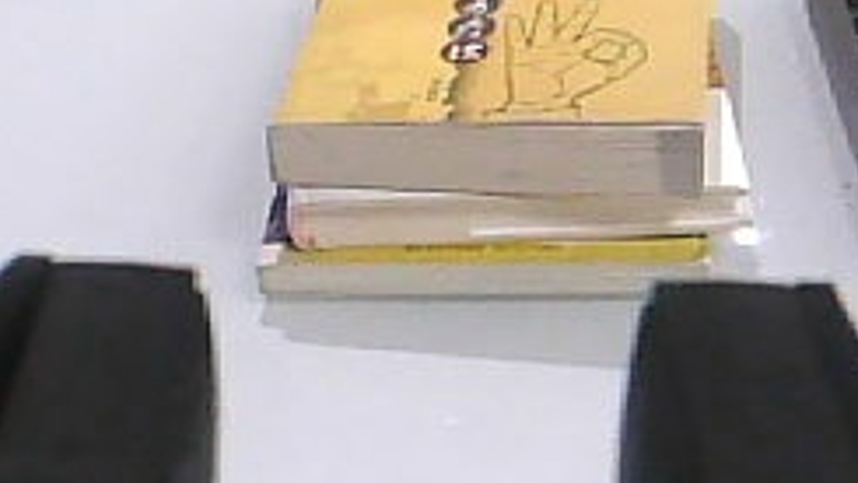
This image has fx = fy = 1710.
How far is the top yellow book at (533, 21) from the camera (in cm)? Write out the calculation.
Real size ≈ 14.5 cm
Opposite edges: (313, 21), (709, 21)
Apparent size = 709 − 313 = 396 px
Depth = focal length × real size ÷ apparent size = 1710 × 14.5 ÷ 396 = 62.6 cm
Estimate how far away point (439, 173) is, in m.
0.574
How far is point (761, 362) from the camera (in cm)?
10.2
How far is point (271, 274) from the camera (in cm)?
58.9
